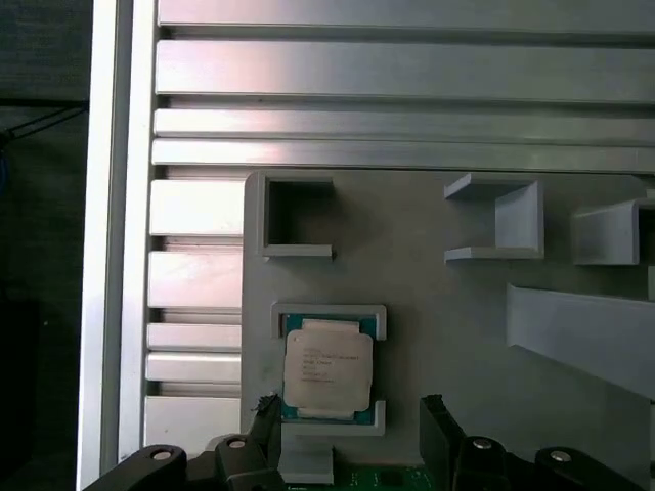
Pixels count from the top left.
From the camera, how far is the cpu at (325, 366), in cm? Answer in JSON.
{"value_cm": 20.0}
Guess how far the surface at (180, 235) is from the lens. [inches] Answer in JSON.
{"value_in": 8.9}
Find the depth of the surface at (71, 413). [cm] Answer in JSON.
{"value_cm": 104.5}
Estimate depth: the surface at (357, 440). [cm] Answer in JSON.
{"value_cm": 21.3}
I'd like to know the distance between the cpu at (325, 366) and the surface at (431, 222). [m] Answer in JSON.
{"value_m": 0.093}
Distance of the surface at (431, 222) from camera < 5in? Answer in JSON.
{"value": false}
